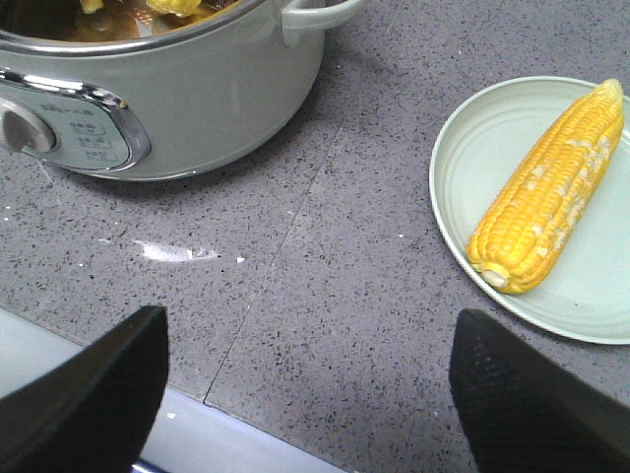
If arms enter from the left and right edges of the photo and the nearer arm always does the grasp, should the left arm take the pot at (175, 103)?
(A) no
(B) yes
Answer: B
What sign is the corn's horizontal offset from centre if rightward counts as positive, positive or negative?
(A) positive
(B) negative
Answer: A
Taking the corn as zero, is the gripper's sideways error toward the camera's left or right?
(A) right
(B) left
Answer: B
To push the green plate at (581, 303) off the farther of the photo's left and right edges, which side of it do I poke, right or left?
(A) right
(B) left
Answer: A
